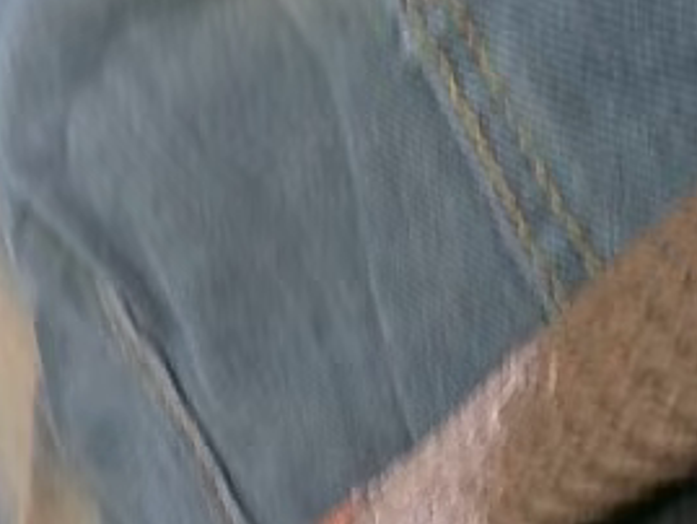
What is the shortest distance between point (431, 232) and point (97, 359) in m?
0.11

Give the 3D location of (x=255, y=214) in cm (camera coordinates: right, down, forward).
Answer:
(-1.4, -0.7, 14.9)

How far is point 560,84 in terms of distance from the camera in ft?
0.33

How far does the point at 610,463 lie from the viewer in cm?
7.6

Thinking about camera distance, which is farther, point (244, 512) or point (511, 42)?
point (244, 512)

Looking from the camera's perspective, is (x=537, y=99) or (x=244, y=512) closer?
(x=537, y=99)

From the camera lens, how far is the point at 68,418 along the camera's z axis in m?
0.23

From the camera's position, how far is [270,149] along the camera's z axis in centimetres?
14.5

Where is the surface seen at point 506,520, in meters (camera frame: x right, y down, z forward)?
(0.013, 0.021, 0.084)

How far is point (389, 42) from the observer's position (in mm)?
124

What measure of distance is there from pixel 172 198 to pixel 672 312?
0.11m

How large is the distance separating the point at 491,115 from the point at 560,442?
0.137 ft

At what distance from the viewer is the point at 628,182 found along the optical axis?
3.69 inches

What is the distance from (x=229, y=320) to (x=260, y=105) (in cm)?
3.2

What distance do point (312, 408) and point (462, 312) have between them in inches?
1.29

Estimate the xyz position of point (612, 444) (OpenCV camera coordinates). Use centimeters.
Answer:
(1.9, 1.3, 7.5)

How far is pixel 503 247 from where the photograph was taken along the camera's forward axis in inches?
4.22

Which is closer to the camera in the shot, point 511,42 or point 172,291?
point 511,42

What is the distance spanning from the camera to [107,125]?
0.18 m

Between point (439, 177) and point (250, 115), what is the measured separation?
43 mm

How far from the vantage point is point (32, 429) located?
0.27 m
